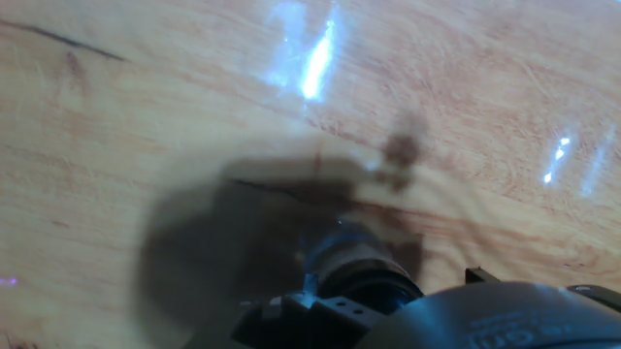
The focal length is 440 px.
Is the spot at pixel [36, 176] at less than 0.56 metres from the camera?
A. No
B. Yes
B.
What depth would a depth sensor at the camera report for the spot at pixel [383, 103]?
A. 0.32 metres
B. 0.50 metres
A.
I want to know how far the spot at pixel [416, 145] is from the camera.
A. 0.50 metres
B. 0.76 metres
C. 0.33 metres
C.
What is the distance between the camera and the spot at pixel [420, 228]?
A. 0.16 metres
B. 0.34 metres
B.
How far back from the lens is the spot at pixel [188, 25]?
A. 0.31 metres
B. 0.19 metres
A.
the depth at the spot at pixel [191, 35]?
A. 0.31 metres
B. 0.62 metres
A.
